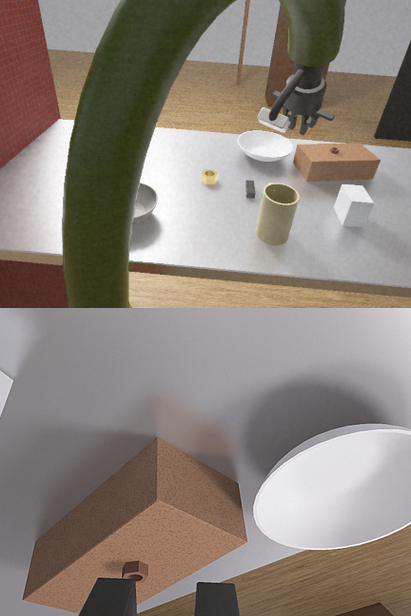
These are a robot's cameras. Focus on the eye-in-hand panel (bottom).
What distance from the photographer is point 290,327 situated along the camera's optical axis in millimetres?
267

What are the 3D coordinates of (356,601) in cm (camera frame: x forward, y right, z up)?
(259.7, 93.4, -86.3)

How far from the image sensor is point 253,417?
1.063 ft

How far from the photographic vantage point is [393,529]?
39.0 cm

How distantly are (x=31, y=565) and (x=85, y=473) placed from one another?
4.76 inches

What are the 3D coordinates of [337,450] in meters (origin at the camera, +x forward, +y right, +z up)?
(0.353, 0.111, 0.009)

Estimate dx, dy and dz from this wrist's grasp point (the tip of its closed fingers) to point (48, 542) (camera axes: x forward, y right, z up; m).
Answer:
(0.292, -0.137, -0.040)

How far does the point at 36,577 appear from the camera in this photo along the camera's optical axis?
0.386m

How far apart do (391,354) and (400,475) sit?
12.8 cm

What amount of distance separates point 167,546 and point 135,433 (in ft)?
0.303

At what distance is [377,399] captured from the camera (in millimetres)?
318

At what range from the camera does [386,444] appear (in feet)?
1.148

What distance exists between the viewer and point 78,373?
0.927ft

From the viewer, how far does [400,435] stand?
0.327 metres

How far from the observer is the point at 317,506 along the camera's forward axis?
0.404 m

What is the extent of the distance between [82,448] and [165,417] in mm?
72

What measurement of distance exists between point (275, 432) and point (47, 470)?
19.0 cm

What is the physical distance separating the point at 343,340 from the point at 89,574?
271 mm

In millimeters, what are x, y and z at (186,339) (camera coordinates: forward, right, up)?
(269, -12, 78)
